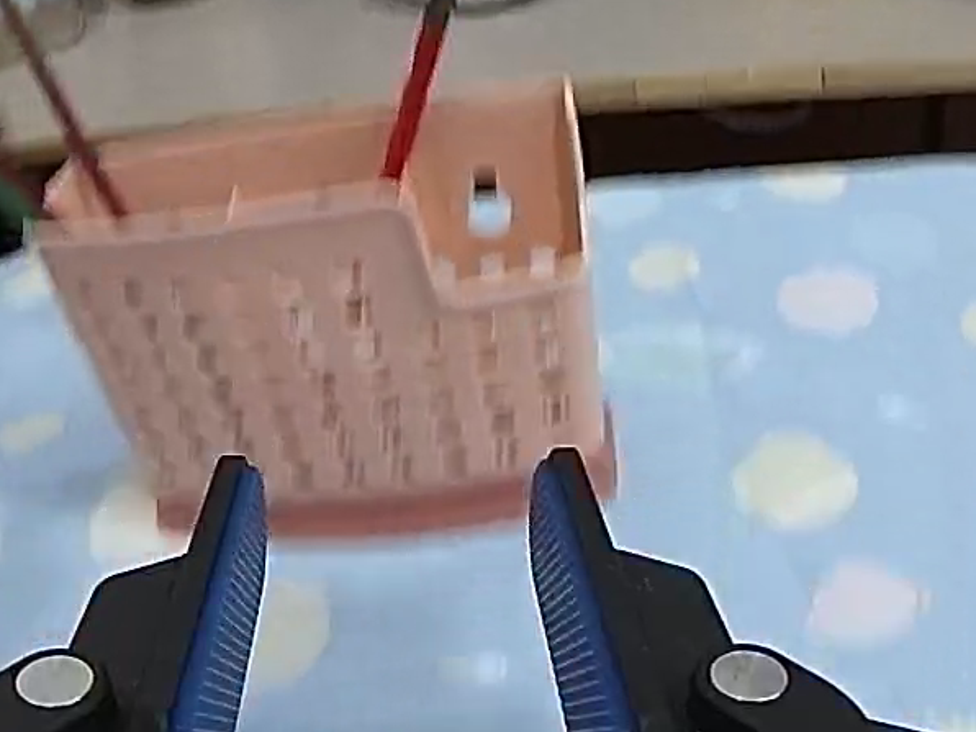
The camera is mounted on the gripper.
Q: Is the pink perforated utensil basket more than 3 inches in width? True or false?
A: True.
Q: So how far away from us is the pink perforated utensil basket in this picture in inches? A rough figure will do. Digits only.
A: 13
